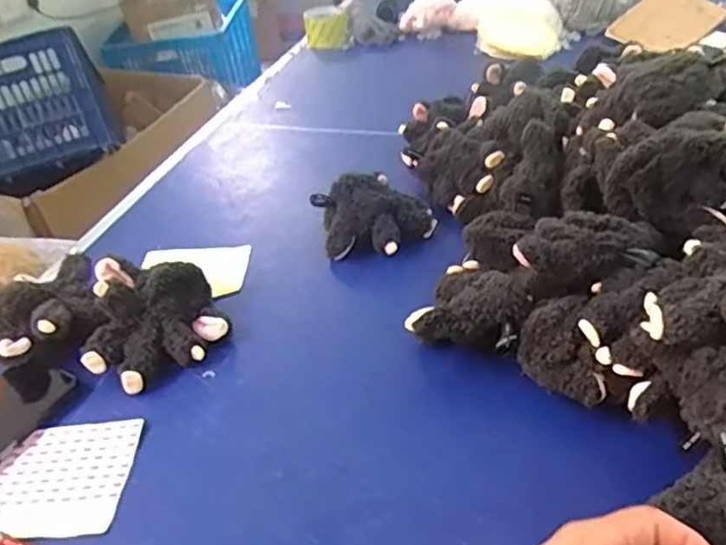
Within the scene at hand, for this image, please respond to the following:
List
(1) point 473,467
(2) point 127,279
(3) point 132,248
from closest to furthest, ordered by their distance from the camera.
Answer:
(1) point 473,467, (2) point 127,279, (3) point 132,248

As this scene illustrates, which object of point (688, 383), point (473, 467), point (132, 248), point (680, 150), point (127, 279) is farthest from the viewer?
point (132, 248)

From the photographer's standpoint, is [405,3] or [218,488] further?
[405,3]

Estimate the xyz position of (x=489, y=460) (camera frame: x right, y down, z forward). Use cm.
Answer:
(9.7, 14.3, 47.5)

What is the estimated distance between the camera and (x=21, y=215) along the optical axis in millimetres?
1400

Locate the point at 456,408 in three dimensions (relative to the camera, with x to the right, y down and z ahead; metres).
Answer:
(0.078, 0.113, 0.519)

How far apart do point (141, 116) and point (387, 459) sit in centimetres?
165.2

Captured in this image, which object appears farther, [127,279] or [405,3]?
[405,3]

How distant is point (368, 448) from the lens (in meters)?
0.503

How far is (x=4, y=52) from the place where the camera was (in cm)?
136.7

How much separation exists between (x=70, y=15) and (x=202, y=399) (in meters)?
1.923

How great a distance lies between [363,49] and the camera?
1256 mm

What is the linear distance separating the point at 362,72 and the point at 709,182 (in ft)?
2.618

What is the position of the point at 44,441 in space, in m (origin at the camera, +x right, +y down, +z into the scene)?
(-0.262, 0.139, 0.540)

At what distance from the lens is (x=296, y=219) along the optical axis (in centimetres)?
79.0

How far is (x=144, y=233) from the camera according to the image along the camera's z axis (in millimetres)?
766

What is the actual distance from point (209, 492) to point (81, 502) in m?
0.099

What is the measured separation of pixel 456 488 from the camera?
18.23 inches

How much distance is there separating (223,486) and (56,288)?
0.294 m

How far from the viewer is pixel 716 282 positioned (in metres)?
0.412

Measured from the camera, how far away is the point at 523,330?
510 mm

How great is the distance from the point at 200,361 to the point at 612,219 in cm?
38.6

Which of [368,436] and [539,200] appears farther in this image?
[539,200]
